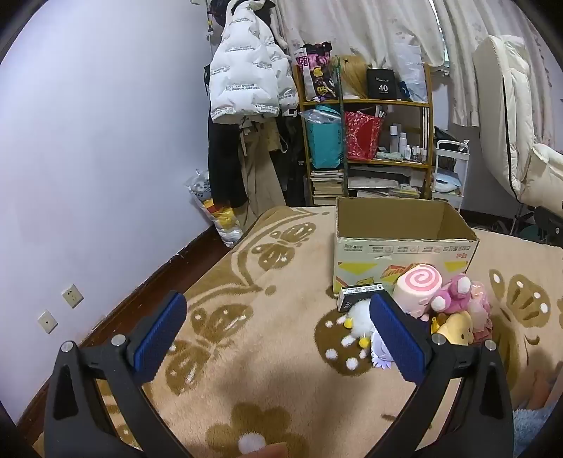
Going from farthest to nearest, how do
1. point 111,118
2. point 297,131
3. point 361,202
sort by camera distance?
1. point 297,131
2. point 111,118
3. point 361,202

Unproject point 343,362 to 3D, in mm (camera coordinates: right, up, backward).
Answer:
(88, -178, -244)

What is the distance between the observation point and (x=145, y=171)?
0.91 m

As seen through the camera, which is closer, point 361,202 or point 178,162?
point 361,202

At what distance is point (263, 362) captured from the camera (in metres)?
0.26

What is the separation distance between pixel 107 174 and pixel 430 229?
1.19 metres

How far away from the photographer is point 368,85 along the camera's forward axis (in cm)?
83.8

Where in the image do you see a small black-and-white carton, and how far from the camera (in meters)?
[359, 294], 0.281 meters

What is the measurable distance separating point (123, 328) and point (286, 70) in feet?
4.99

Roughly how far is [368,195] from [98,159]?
1.38m

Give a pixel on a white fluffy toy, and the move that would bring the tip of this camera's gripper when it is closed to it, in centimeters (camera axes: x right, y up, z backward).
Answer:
(359, 317), offset (11.2, -8.6, -13.5)

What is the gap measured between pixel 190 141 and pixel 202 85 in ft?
1.27

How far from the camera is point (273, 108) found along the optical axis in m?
0.81

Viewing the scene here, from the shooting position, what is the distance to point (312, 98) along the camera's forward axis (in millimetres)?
958

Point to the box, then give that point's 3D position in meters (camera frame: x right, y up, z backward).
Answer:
[404,246], at (0.174, -0.023, -0.263)

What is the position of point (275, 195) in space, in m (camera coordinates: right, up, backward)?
(-0.017, 0.193, -1.198)

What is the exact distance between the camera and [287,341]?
28.3 centimetres

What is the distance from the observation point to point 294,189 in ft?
4.22

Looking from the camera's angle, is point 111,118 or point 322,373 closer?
point 322,373

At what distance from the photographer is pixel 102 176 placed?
716 mm
